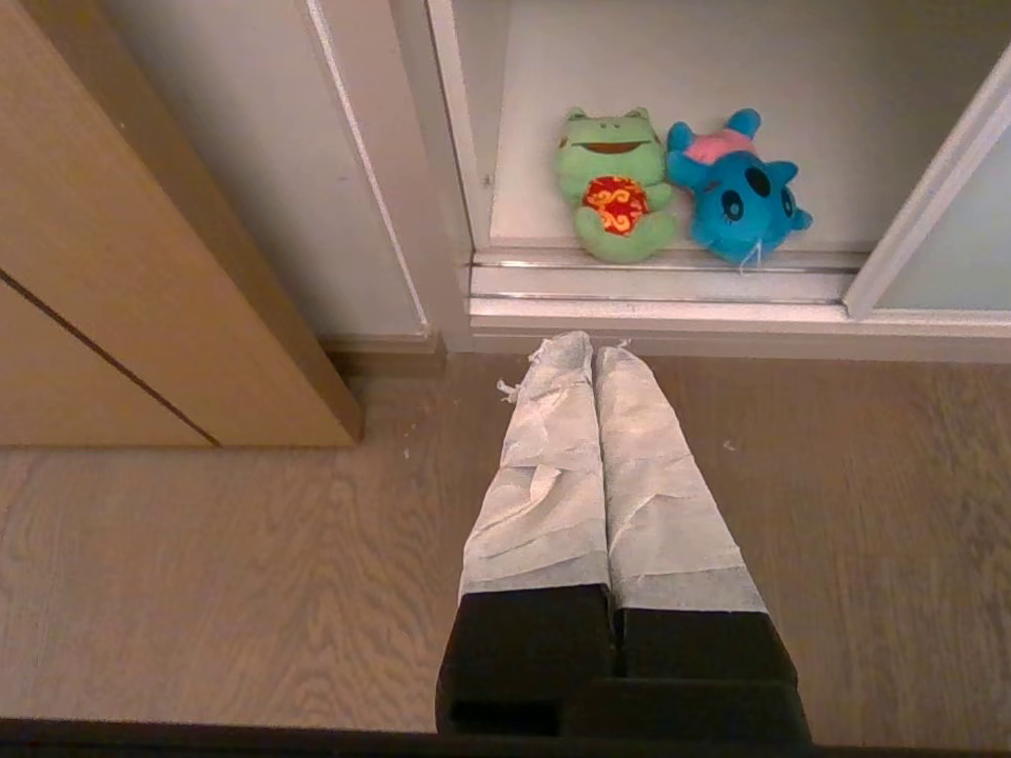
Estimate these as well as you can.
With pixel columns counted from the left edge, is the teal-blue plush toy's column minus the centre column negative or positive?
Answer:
Positive.
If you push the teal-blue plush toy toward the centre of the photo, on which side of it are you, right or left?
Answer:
Right.
